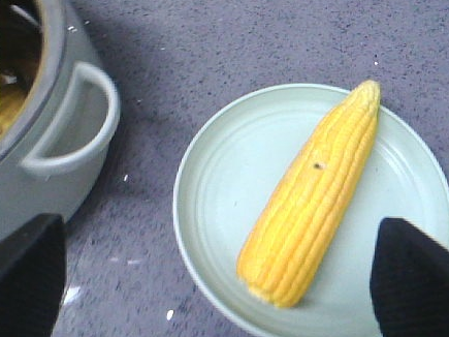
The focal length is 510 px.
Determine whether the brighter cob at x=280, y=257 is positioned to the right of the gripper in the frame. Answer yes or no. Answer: yes
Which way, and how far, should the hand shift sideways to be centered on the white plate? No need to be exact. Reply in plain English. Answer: Measured sideways from the fingers, the position of the white plate is 1 centimeter right.
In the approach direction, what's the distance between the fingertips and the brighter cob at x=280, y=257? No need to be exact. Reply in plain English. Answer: Moving straight along its axis, the tool tip reaches the level of the brighter cob at x=280, y=257 after 17 centimeters.
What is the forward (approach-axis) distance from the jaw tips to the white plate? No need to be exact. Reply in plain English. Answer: Along the tool axis, the white plate sits beyond the tool tip by 26 centimeters.
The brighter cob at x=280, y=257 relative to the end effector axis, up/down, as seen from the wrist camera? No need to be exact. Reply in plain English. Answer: The gripper's vertical error to the brighter cob at x=280, y=257, expressed in its own frame, is 12 centimeters down.
